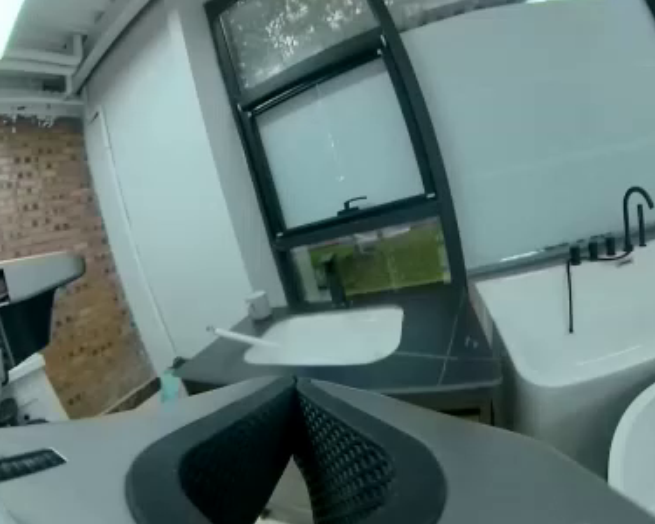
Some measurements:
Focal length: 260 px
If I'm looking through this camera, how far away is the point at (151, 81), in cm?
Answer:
~146.8 cm.
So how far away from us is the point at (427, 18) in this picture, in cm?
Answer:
~123.6 cm.
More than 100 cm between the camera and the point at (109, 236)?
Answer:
Yes.
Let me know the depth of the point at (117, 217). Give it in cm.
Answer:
~205.0 cm.
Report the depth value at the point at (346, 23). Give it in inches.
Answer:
~52.8 in.
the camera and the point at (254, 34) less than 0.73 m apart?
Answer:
No.
